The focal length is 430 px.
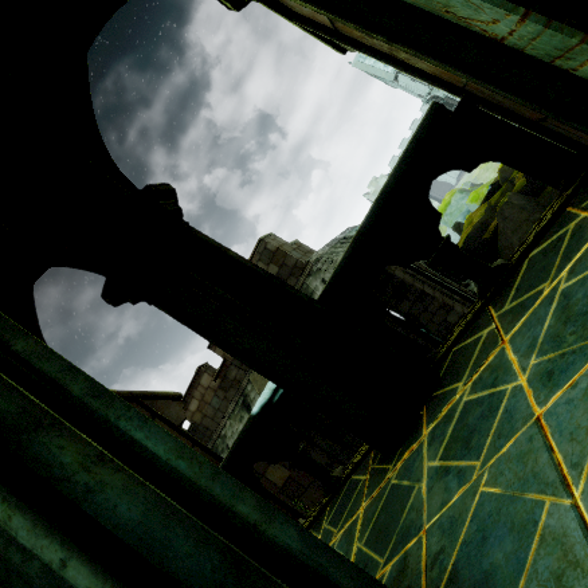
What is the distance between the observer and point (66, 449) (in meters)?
1.42

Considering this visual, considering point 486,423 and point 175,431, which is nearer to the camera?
point 486,423

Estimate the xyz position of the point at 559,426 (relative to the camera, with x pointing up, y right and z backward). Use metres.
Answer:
(-0.59, 1.16, -2.03)

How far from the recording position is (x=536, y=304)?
3.07m

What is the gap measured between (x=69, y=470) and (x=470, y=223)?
22697 millimetres

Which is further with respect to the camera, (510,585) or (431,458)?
(431,458)

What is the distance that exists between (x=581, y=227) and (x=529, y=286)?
1.64ft

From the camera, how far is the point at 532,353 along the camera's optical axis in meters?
2.69

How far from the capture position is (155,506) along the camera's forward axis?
1410 mm

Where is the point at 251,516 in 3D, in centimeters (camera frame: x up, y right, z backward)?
(-93, -18, -175)

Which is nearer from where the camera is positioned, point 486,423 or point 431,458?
point 486,423

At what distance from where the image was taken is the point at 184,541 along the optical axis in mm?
1360

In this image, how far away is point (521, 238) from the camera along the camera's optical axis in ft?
61.9

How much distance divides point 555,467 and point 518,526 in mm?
284

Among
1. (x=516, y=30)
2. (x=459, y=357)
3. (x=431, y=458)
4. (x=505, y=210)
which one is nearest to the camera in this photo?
(x=516, y=30)

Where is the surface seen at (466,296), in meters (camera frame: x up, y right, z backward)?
(-0.11, 5.31, -14.20)

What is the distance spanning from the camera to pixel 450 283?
579 inches

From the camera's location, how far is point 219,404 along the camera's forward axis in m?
17.3

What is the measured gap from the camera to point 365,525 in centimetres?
352

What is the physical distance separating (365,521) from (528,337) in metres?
1.96

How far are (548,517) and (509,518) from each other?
24cm

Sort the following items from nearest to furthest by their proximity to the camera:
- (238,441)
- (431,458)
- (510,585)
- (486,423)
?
(510,585)
(486,423)
(431,458)
(238,441)

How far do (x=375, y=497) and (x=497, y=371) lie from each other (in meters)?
1.57
